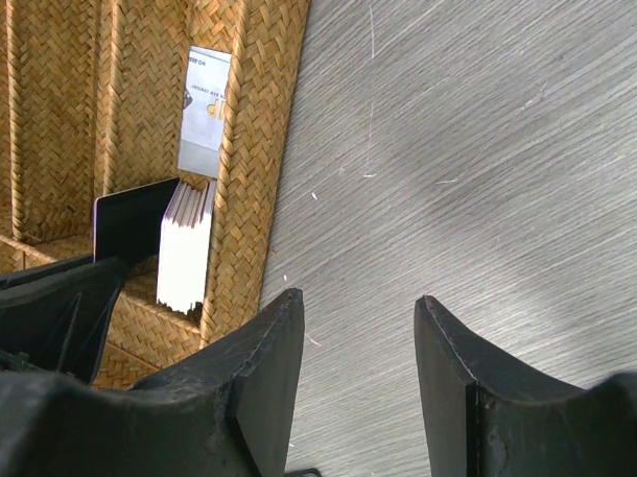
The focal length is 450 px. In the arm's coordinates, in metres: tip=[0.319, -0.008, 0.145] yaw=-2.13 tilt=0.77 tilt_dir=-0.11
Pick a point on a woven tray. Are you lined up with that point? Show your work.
Woven tray: at (59, 72)
Where the gripper would land if lowered straight down: (448, 238)
Error right in the picture ≈ -0.266 m
Error up in the picture ≈ 0.105 m
Picture right, in the arm's axes = (cos(yaw), sin(yaw)) = (cos(-2.13), sin(-2.13)) = (-0.531, -0.848)
Picture up, in the arm's axes = (-sin(yaw), cos(yaw)) = (0.848, -0.531)
Move = error right × picture right + error up × picture up = -0.266 × (-0.531, -0.848) + 0.105 × (0.848, -0.531) = (0.230, 0.170) m
Goal = tip + move = (0.319, -0.008) + (0.230, 0.170) = (0.549, 0.162) m
Length of the move = √(0.230² + 0.170²) = 0.286 m
Lined up (within 0.02 m)? 0.286 ≥ 0.02, so no
